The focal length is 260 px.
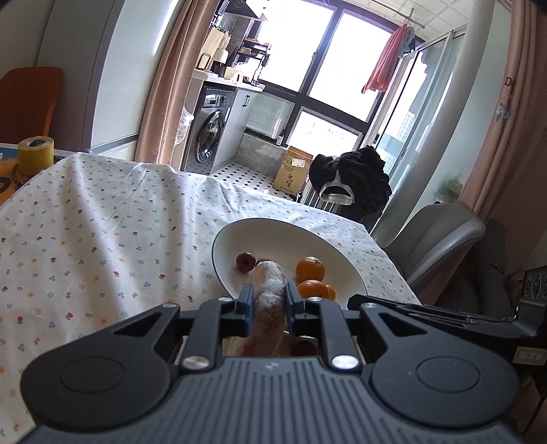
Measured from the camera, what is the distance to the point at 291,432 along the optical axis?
37mm

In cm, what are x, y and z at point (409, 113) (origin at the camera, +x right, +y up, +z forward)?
(122.4, 100.9, 183.4)

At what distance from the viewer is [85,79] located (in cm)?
62.1

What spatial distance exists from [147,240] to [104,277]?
0.09m

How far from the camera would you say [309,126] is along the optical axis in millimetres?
2758

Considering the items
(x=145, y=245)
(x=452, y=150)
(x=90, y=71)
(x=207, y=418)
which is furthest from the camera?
(x=452, y=150)

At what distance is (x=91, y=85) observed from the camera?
638mm

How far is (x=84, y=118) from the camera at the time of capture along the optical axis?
69.4cm

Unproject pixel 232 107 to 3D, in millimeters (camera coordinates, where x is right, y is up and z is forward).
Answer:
(-335, 1070, 2070)

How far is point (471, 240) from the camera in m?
0.79

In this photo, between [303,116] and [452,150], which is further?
[303,116]

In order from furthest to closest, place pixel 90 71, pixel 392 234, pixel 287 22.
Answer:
1. pixel 287 22
2. pixel 392 234
3. pixel 90 71

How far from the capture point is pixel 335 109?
8.331ft

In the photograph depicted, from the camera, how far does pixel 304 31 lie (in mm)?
2211

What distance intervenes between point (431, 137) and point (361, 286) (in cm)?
118.7

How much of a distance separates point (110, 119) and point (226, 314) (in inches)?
41.22

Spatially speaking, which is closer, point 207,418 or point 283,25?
point 207,418

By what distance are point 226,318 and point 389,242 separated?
1.43 meters

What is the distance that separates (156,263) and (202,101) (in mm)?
1515

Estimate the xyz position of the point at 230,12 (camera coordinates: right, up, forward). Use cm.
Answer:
(-37.4, 203.2, 172.8)

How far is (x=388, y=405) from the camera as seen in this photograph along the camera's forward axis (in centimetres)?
4.2

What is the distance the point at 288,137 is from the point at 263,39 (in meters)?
1.25

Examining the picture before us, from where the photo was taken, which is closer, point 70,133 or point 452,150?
point 70,133
